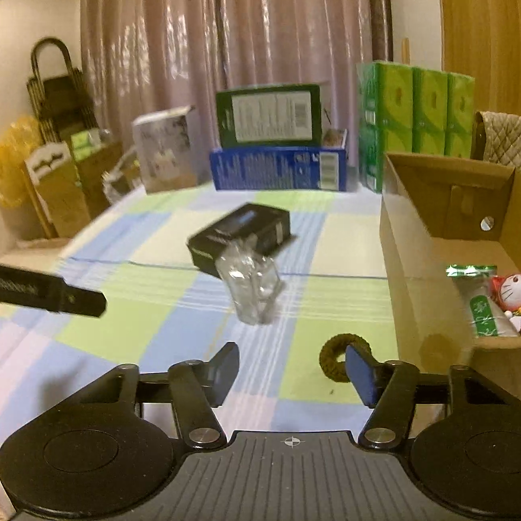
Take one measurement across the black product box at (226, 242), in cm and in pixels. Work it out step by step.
Real span ~ 14.7 cm
Endpoints: (192, 258), (289, 214)
Span in pixels = sqrt((289 - 192)**2 + (258 - 214)**2) = 107 px
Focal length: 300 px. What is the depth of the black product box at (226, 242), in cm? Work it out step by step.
Depth = focal length * real span / span in pixels = 300 * 14.7 / 107 = 41.2 cm
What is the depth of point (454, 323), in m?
0.114
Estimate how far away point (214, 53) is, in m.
1.195
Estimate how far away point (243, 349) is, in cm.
28.1
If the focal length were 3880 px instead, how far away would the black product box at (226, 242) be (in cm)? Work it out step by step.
Depth = focal length * real span / span in pixels = 3880 * 14.7 / 107 = 533.0 cm
